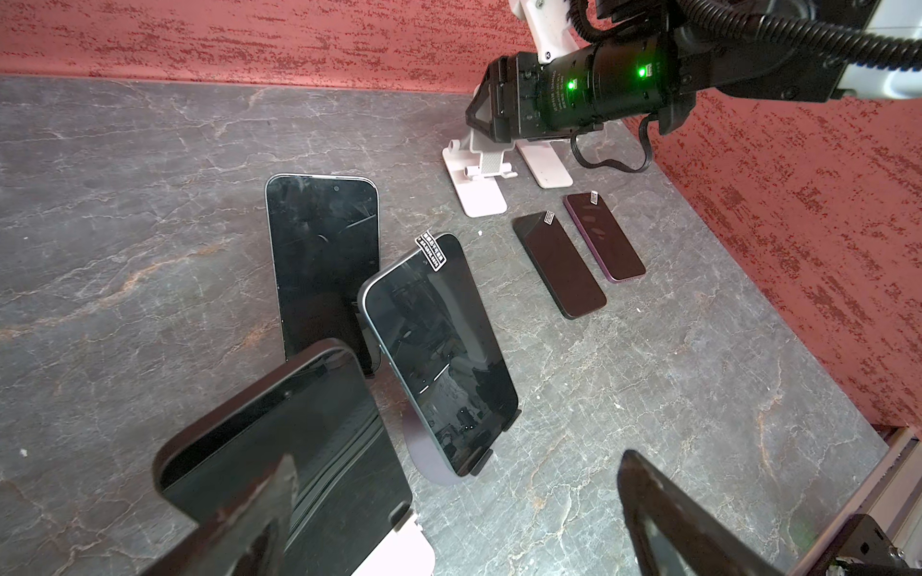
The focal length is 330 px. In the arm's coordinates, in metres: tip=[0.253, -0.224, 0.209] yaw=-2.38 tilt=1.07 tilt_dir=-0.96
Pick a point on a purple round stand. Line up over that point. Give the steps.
Purple round stand: pixel (424, 459)
Going straight down, the gripper lands at: (398, 496)
Offset right in the image ≈ 0.028 m
Offset up in the image ≈ 0.028 m
Image right, in the arm's axes = (cos(yaw), sin(yaw)) = (cos(-2.38), sin(-2.38)) = (-0.724, -0.690)
Image up, in the arm's axes = (-sin(yaw), cos(yaw)) = (0.690, -0.724)
Move = offset right × image right + offset up × image up = 0.028 × (-0.724, -0.690) + 0.028 × (0.690, -0.724) = (-0.001, -0.040) m
New position = tip + move = (0.253, -0.224) + (-0.001, -0.040) = (0.252, -0.264) m
Length of the move = √((-0.001)² + (-0.040)²) = 0.040 m
Already lined up (within 0.02 m)? 0.040 ≥ 0.02, so no
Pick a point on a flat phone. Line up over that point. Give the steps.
Flat phone: pixel (320, 255)
Going straight down, the gripper lands at: (398, 496)
Offset right in the image ≈ -0.071 m
Offset up in the image ≈ 0.133 m
Image right, in the arm's axes = (cos(yaw), sin(yaw)) = (cos(-2.38), sin(-2.38)) = (-0.724, -0.690)
Image up, in the arm's axes = (-sin(yaw), cos(yaw)) = (0.690, -0.724)
Move = offset right × image right + offset up × image up = -0.071 × (-0.724, -0.690) + 0.133 × (0.690, -0.724) = (0.143, -0.047) m
New position = tip + move = (0.253, -0.224) + (0.143, -0.047) = (0.396, -0.271) m
Length of the move = √(0.143² + (-0.047)²) = 0.151 m
Already lined up (within 0.02 m)? 0.151 ≥ 0.02, so no
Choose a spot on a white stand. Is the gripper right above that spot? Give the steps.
White stand: pixel (399, 553)
Going straight down, the gripper lands at: (398, 496)
Offset right in the image ≈ 0.013 m
Offset up in the image ≈ -0.032 m
Image right, in the arm's axes = (cos(yaw), sin(yaw)) = (cos(-2.38), sin(-2.38)) = (-0.724, -0.690)
Image up, in the arm's axes = (-sin(yaw), cos(yaw)) = (0.690, -0.724)
Move = offset right × image right + offset up × image up = 0.013 × (-0.724, -0.690) + (-0.032) × (0.690, -0.724) = (-0.031, 0.014) m
New position = tip + move = (0.253, -0.224) + (-0.031, 0.014) = (0.222, -0.210) m
Length of the move = √((-0.031)² + 0.014²) = 0.034 m
Lined up (within 0.02 m)? 0.034 ≥ 0.02, so no
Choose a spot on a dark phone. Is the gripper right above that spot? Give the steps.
Dark phone: pixel (558, 264)
Going straight down, the gripper lands at: (398, 496)
Offset right in the image ≈ 0.194 m
Offset up in the image ≈ 0.246 m
Image right, in the arm's axes = (cos(yaw), sin(yaw)) = (cos(-2.38), sin(-2.38)) = (-0.724, -0.690)
Image up, in the arm's axes = (-sin(yaw), cos(yaw)) = (0.690, -0.724)
Move = offset right × image right + offset up × image up = 0.194 × (-0.724, -0.690) + 0.246 × (0.690, -0.724) = (0.029, -0.312) m
New position = tip + move = (0.253, -0.224) + (0.029, -0.312) = (0.282, -0.536) m
Length of the move = √(0.029² + (-0.312)²) = 0.313 m
Lined up (within 0.02 m)? 0.313 ≥ 0.02, so no
